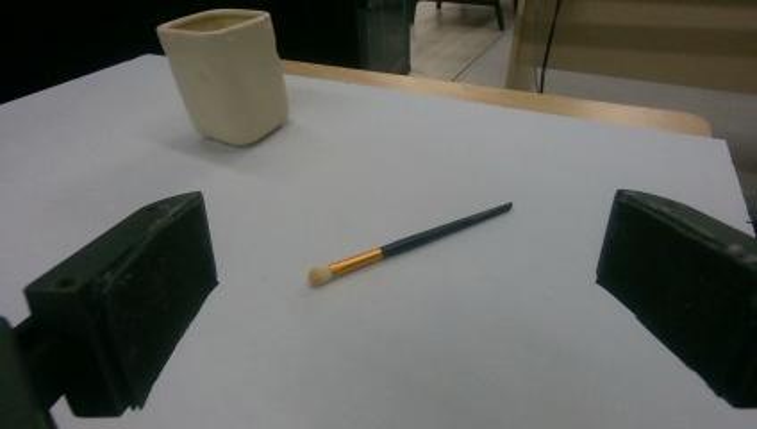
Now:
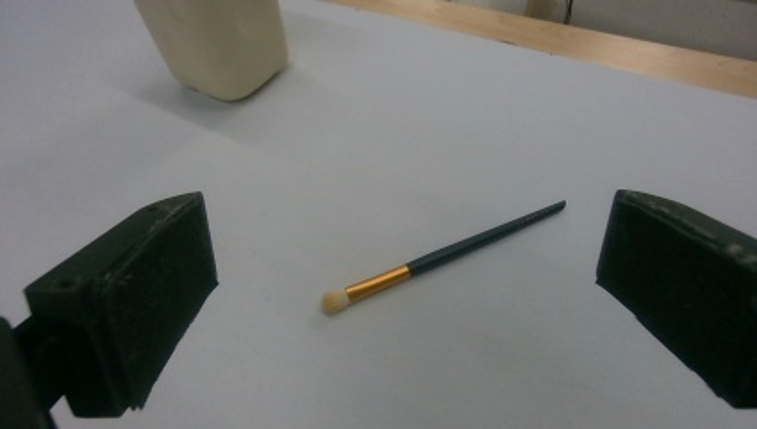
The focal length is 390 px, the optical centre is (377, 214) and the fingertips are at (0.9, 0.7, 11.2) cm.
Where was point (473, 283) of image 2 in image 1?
[436, 261]
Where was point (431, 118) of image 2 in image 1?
[405, 152]
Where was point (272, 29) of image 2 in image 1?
[276, 89]
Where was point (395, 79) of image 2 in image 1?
[377, 128]
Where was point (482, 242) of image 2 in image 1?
[444, 232]
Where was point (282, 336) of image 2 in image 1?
[274, 304]
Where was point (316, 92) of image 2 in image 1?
[311, 138]
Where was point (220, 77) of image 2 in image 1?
[233, 123]
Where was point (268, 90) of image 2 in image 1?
[271, 138]
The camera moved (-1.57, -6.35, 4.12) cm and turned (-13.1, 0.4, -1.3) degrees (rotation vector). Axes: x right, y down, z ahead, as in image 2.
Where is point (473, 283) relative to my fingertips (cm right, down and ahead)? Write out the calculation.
Match in image 1: (436, 261)
Lens distortion: small
Without the rotation = (436, 261) rotated by (13.1, -0.4, 1.3) degrees = (433, 173)
Disparity in y = 173 - 283 = -110 px
Pixels from centre = 173 - 214 = -41 px
Depth = (focal length * move down - pixels from centre * move ahead) / disparity = (390 * (-6.35) - (-41) * 4.12) / (-110) = (-2476.5 - (-168.92)) / (-110) = -2307.58 / (-110) = 21.0 cm
Right of the camera = (x - centre x) * depth / focal length = (473 - 377) * 21.0 / 390 = 5.2 cm
Down from the camera = (y - centre y) * depth / focal length = (283 - 214) * 21.0 / 390 = 3.7 cm
Offset = (right, down, depth) - fingertips = (5.2, 3.7, 21.0) - (0.9, 0.7, 11.2) = (4.3, 3.0, 9.8) cm
Would closing now pinch that exact spot? no
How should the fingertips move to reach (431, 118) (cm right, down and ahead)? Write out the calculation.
Match in image 1: (405, 152)
Lens distortion: small
Without the rotation = (405, 152) rotated by (13.1, -0.4, 1.3) degrees = (407, 56)
Disparity in y = 56 - 118 = -62 px
Pixels from centre = 56 - 214 = -158 px
Depth = (focal length * move down - pixels from centre * move ahead) / disparity = (390 * (-6.35) - (-158) * 4.12) / (-62) = (-2476.5 - (-650.96)) / (-62) = -1825.54 / (-62) = 29.4 cm
Right of the camera = (x - centre x) * depth / focal length = (431 - 377) * 29.4 / 390 = 4.1 cm
Down from the camera = (y - centre y) * depth / focal length = (118 - 214) * 29.4 / 390 = -7.2 cm
Offset = (right, down, depth) - fingertips = (4.1, -7.2, 29.4) - (0.9, 0.7, 11.2) = (3.2, -7.9, 18.2) cm
Would closing now pinch that exact spot? no
